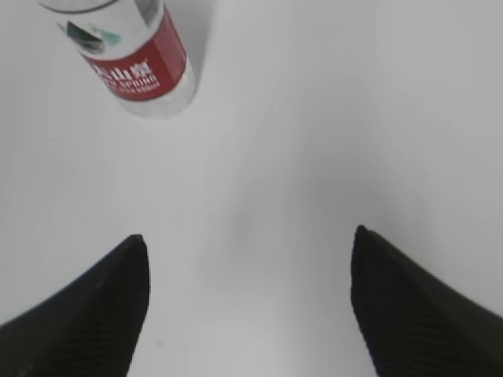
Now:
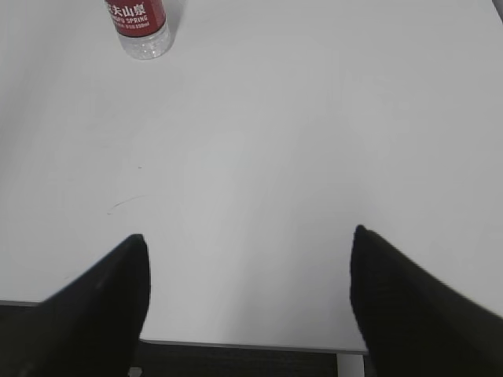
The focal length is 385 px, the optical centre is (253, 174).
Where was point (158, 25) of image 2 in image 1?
[175, 78]
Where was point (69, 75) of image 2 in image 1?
[45, 152]
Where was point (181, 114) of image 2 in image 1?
[223, 236]
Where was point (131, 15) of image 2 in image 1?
[127, 78]
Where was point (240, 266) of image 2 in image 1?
out of view
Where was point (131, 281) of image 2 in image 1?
on the gripper
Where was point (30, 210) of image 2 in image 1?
out of view
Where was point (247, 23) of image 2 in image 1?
[318, 41]
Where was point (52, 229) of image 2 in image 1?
out of view
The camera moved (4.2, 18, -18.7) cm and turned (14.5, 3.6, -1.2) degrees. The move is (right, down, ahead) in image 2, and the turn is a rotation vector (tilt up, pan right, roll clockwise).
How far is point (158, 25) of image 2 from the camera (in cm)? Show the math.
Same point in image 1: (175, 78)
Lens distortion: small
Corrected for the turn = (175, 78) rotated by (-14.5, -3.6, 1.2) degrees = (153, 175)
Parallax in y = 175 - 25 = 150 px
Pixels from centre = 175 - 174 = 1 px
Depth = (focal length · move down - pixels from centre · move ahead) / parallax = (385 · 18 - 1 · (-18.7)) / 150 = (6930 - (-18.7)) / 150 = 6948.7 / 150 = 46.3 cm
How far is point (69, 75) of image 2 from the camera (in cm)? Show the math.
Same point in image 1: (45, 152)
Lens distortion: small
Corrected for the turn = (45, 152) rotated by (-14.5, -3.6, 1.2) degrees = (8, 247)
Parallax in y = 247 - 75 = 172 px
Pixels from centre = 247 - 174 = 73 px
Depth = (focal length · move down - pixels from centre · move ahead) / parallax = (385 · 18 - 73 · (-18.7)) / 172 = (6930 - (-1365.1)) / 172 = 8295.1 / 172 = 48.2 cm
